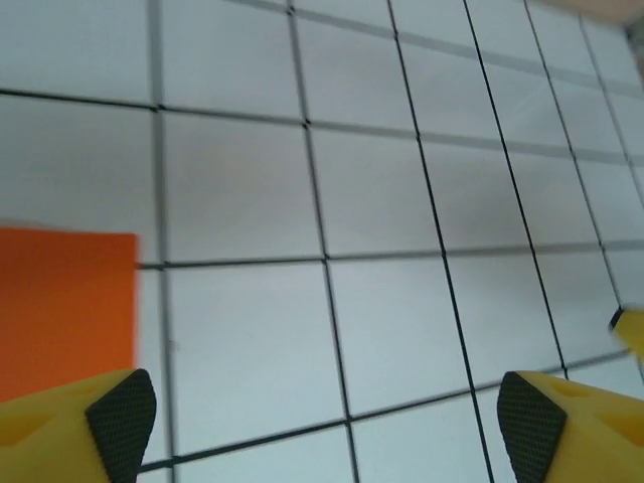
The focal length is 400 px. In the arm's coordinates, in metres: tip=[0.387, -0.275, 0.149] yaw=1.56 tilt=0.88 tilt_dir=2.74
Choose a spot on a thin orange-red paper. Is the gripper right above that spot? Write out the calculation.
Thin orange-red paper: at (67, 284)
Where the gripper would land: (215, 383)
Error right in the image ~ -0.079 m
Error up in the image ~ 0.047 m
Image right, in the arm's axes = (cos(yaw), sin(yaw)) = (cos(1.56), sin(1.56)) = (0.011, 1.000)
Image up, in the arm's axes = (-sin(yaw), cos(yaw)) = (-1.000, 0.011)
Move = error right * image right + error up * image up = -0.079 * (0.011, 1.000) + 0.047 * (-1.000, 0.011) = (-0.048, -0.078) m
Target = tip + move = (0.387, -0.275) + (-0.048, -0.078) = (0.339, -0.353) m
Distance to move = sqrt((-0.048)**2 + (-0.078)**2) = 0.092 m
Lined up (within 0.02 m)? 0.092 >= 0.02, so no
